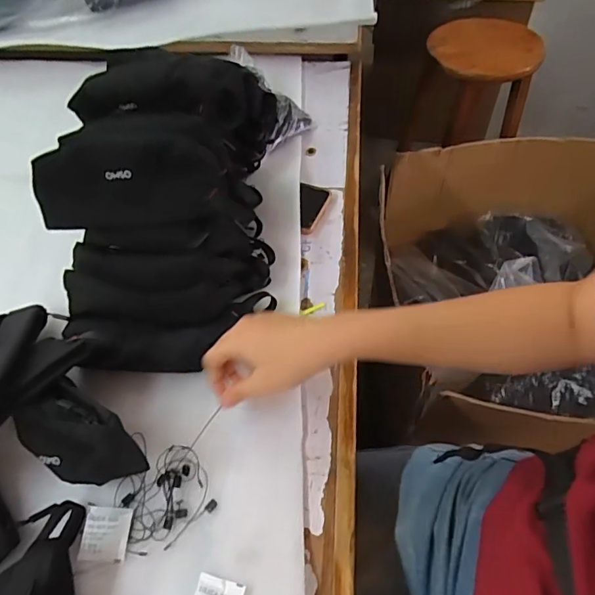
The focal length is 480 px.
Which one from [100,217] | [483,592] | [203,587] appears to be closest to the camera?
[483,592]

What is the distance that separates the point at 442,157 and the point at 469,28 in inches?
19.64

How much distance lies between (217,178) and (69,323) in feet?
0.69

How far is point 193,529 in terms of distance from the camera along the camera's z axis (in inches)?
15.86

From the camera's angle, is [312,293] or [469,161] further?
[469,161]

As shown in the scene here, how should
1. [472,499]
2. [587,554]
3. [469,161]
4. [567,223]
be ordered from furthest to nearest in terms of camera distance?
[567,223]
[469,161]
[472,499]
[587,554]

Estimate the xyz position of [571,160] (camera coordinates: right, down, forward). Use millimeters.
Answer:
(595, -298, 1035)

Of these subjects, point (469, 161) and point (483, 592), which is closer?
point (483, 592)

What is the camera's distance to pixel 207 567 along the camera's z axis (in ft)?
1.25

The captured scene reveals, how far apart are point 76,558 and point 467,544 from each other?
32.6cm

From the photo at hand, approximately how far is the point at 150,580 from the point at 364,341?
25.8cm

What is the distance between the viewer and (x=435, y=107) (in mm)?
1766

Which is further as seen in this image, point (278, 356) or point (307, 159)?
point (307, 159)

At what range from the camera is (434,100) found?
1735mm

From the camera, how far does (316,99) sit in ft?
2.52

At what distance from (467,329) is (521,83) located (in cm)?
117.3

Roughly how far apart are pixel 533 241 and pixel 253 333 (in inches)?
34.63

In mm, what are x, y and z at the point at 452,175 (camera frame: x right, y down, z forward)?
(333, -263, 1023)

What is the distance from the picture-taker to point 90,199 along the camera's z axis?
48.2cm

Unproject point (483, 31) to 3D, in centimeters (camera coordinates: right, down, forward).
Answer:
(48.3, -68.9, 123.4)

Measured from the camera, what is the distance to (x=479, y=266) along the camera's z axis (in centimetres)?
107.2

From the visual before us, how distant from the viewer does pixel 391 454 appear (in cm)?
53.6

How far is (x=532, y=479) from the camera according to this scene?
0.38m
